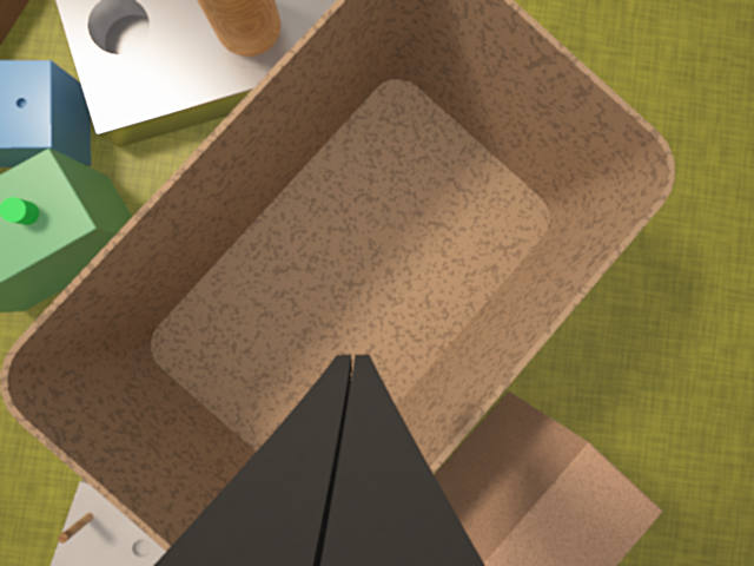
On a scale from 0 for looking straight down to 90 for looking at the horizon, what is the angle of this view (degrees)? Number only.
3
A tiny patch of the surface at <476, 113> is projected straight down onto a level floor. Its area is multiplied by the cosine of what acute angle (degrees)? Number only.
90
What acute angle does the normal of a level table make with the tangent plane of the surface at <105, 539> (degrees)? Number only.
90
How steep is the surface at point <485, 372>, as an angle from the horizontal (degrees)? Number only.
90
